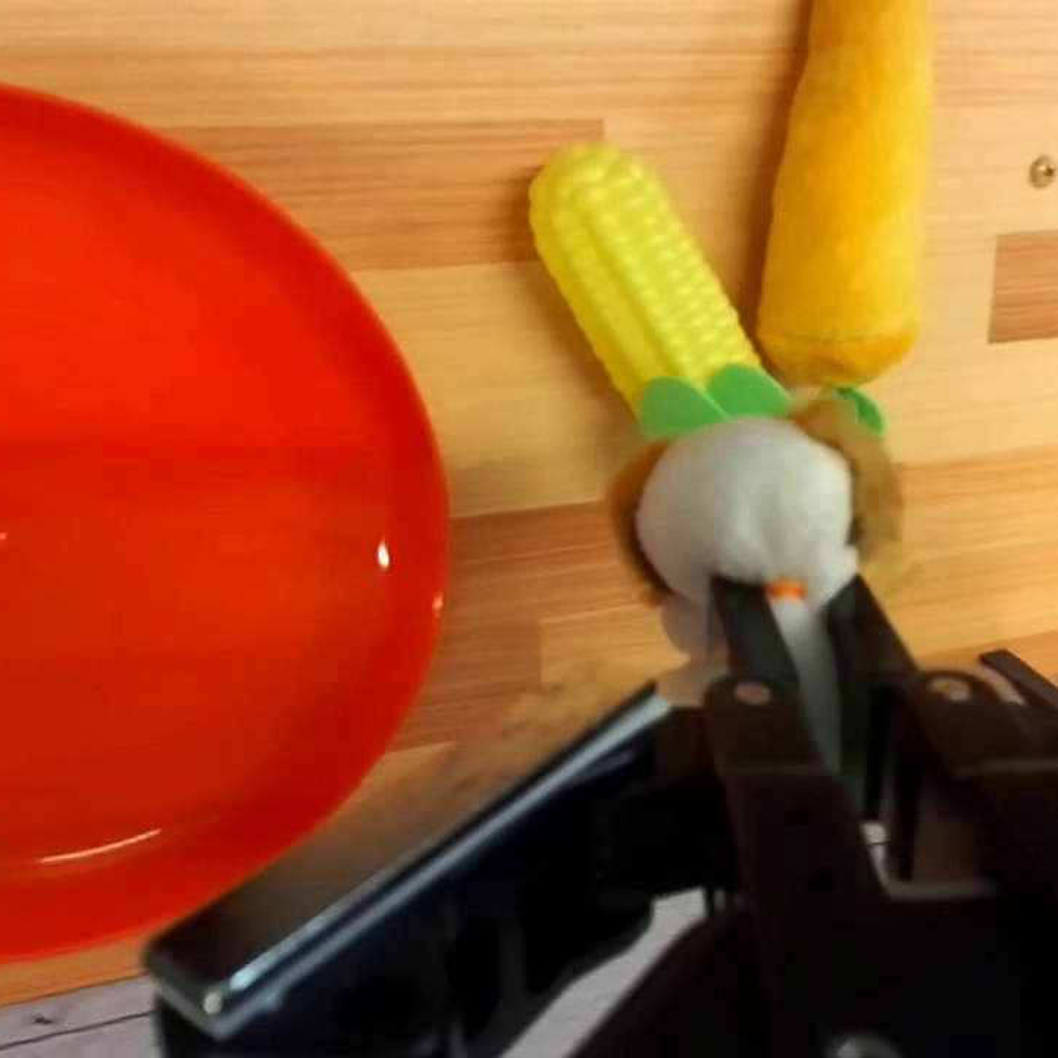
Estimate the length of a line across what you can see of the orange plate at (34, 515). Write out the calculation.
Physical size ≈ 18.2 cm
Edge pixels: (64, 103), (64, 951)
Size in the image = 951 - 103 = 848 px
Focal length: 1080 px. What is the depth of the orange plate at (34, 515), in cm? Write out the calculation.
Distance from the camera = focal length * physical size / size in the image = 1080 * 18.2 / 848 = 23.2 cm
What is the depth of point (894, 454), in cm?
29.2
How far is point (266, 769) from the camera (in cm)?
26.0
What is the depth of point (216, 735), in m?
0.257
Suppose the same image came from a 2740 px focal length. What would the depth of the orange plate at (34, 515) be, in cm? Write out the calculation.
Distance from the camera = focal length * physical size / size in the image = 2740 * 18.2 / 848 = 58.8 cm
